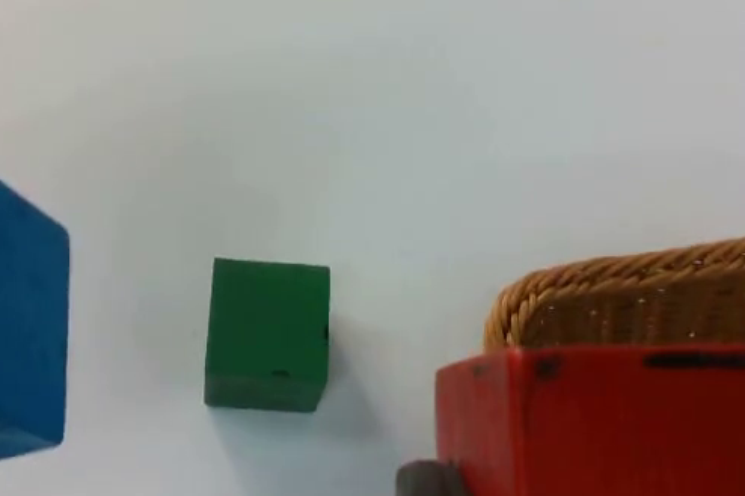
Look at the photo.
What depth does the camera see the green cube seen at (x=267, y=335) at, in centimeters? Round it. ~36 centimeters
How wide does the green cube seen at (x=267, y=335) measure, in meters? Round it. ~0.05 meters
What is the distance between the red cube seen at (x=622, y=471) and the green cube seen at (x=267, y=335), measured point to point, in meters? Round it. ~0.28 meters
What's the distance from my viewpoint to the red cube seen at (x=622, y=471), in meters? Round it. ~0.08 meters
